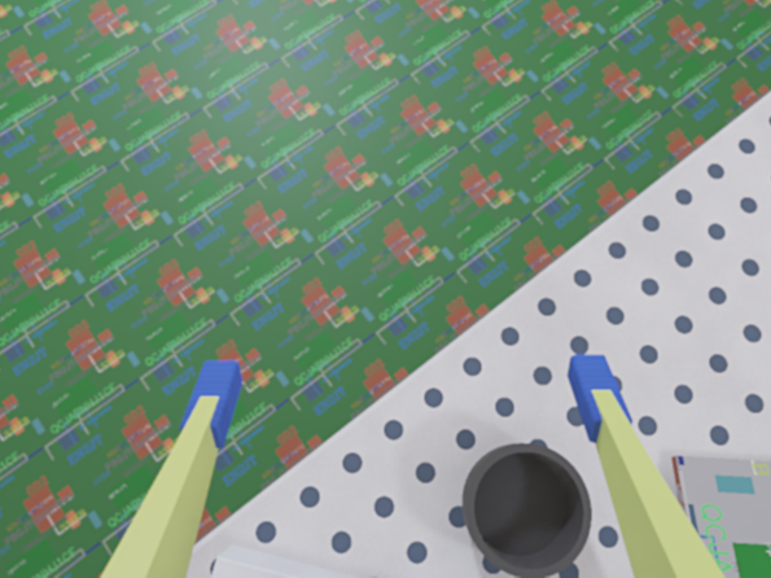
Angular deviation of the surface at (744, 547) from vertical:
76 deg
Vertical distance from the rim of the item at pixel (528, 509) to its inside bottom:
1.6 cm
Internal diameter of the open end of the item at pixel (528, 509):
3.7 cm
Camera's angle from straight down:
13 deg
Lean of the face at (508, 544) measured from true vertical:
89 deg
